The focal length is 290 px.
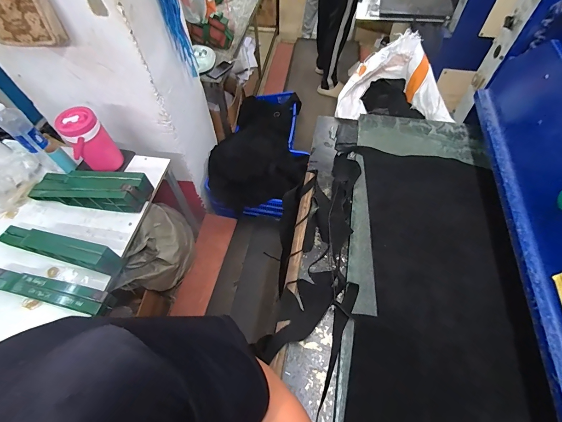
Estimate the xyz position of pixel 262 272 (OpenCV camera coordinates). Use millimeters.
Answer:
(-103, 345, 1640)

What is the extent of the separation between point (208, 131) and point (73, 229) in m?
0.949

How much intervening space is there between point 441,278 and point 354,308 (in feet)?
0.676

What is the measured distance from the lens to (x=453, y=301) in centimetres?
62.6

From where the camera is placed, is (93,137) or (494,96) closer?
(494,96)

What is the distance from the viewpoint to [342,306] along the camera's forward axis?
64.5 cm

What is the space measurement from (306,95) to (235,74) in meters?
0.629

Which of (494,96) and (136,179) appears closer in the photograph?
(494,96)

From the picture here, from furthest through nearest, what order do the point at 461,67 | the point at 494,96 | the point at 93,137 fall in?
1. the point at 461,67
2. the point at 93,137
3. the point at 494,96

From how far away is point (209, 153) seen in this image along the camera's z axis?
74.84 inches

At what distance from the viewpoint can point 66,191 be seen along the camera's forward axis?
1.185 meters

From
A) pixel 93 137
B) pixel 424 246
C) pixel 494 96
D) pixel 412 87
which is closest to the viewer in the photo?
pixel 424 246

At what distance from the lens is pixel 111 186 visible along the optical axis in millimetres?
1173

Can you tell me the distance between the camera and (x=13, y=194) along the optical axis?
46.18 inches

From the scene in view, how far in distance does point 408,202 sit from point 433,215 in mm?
70

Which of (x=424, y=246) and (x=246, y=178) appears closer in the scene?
(x=424, y=246)

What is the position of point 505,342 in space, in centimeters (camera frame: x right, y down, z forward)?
(44.0, 25.7, 57.1)

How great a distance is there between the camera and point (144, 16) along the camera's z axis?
110.8 centimetres

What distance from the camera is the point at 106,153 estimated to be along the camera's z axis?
1.189m

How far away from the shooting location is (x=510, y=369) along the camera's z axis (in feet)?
1.792

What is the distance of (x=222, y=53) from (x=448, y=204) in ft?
5.513

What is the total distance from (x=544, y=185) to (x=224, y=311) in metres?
1.369

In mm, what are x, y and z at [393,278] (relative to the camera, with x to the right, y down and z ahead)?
(260, 156, 670)
